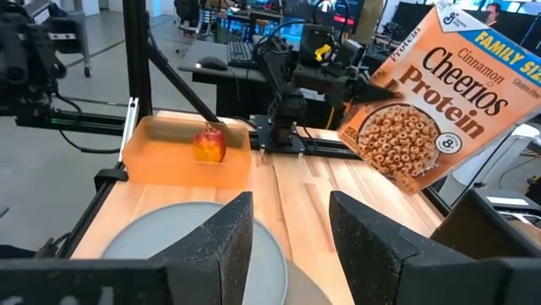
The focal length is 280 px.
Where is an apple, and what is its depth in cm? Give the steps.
Pixel: (209, 141)
Edges: (193, 143), (225, 143)
Span in pixels = 225 - 193 = 32 px
True span: about 6.9 cm
Depth = focal length * true span / span in pixels = 280 * 6.9 / 32 = 60.4 cm
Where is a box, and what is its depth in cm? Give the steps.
Pixel: (462, 76)
Edges: (391, 55), (488, 143)
Span in pixels = sqrt((488 - 391)^2 + (143 - 55)^2) = 131 px
True span: about 22.2 cm
Depth = focal length * true span / span in pixels = 280 * 22.2 / 131 = 47.5 cm
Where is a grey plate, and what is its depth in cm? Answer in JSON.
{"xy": [166, 224], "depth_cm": 46.1}
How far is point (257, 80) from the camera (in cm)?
111.4
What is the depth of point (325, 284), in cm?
42.7
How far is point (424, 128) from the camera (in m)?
0.512
